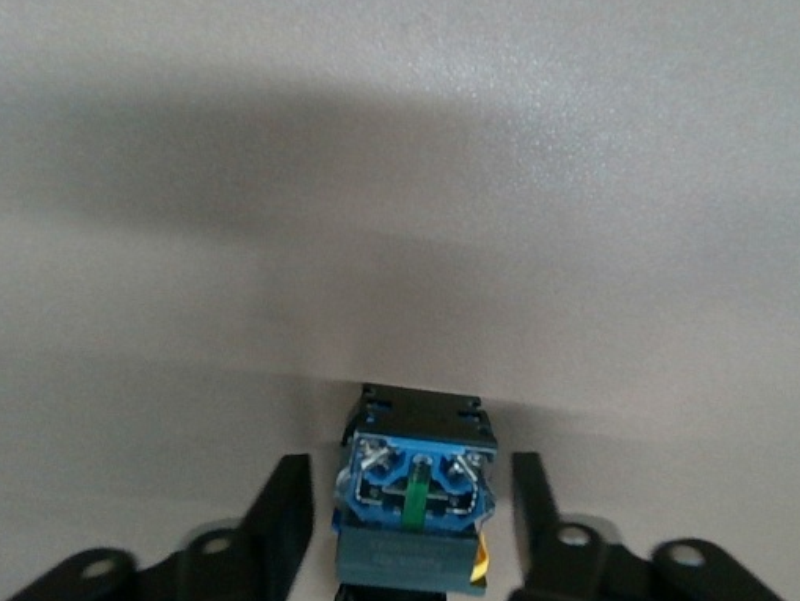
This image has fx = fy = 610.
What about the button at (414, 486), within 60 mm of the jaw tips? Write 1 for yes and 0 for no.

1

